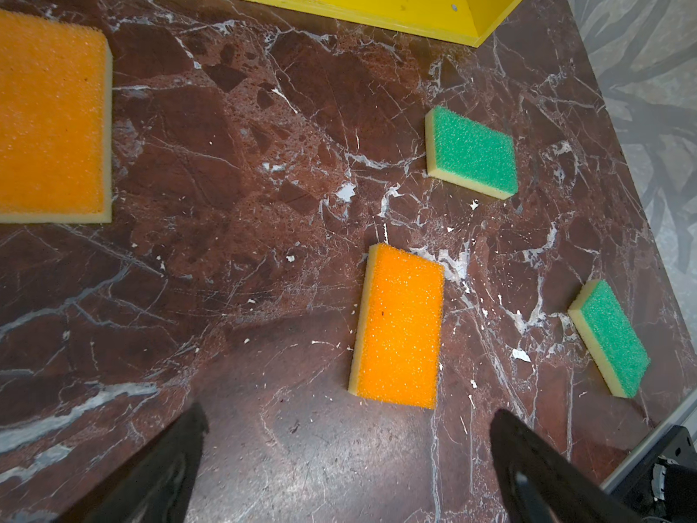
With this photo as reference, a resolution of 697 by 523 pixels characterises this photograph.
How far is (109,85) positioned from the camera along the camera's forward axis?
0.194 metres

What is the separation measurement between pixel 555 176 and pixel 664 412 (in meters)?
0.338

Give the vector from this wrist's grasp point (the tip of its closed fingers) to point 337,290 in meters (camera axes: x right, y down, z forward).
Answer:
(-0.008, -0.028, 0.145)

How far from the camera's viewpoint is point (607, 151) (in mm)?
496

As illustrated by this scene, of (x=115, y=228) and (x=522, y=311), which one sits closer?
(x=115, y=228)

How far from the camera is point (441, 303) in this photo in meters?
0.259

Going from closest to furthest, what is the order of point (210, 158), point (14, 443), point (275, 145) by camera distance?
1. point (14, 443)
2. point (210, 158)
3. point (275, 145)

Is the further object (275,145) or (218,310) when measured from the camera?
(275,145)

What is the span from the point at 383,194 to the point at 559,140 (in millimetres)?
339

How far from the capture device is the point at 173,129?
8.32 inches

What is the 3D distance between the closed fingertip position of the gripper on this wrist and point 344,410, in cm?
14.0

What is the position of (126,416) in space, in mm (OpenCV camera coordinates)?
(-129, 84, 168)

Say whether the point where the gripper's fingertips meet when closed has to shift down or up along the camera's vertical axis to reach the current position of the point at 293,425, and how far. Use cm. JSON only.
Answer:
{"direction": "down", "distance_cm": 5.7}

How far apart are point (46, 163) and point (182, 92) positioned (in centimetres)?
10.0

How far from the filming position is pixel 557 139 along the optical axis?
437 mm

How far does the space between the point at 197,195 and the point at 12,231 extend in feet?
0.324

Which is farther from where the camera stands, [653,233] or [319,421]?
[653,233]

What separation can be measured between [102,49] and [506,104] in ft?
1.426

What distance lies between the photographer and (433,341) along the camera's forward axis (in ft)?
0.809

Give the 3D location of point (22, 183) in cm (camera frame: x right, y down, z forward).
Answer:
(-17.6, -4.0, 15.6)

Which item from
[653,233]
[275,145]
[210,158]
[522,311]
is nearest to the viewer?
[210,158]

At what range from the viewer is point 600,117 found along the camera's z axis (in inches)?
20.19

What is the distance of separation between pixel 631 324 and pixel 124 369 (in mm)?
586

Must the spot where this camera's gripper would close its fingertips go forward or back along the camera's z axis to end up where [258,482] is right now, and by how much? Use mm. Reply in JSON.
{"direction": "forward", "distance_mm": 94}

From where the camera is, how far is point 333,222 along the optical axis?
25.1 centimetres

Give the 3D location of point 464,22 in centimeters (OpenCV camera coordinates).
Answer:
(14.7, -28.6, 37.4)

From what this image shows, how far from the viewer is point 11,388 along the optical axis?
15.1cm
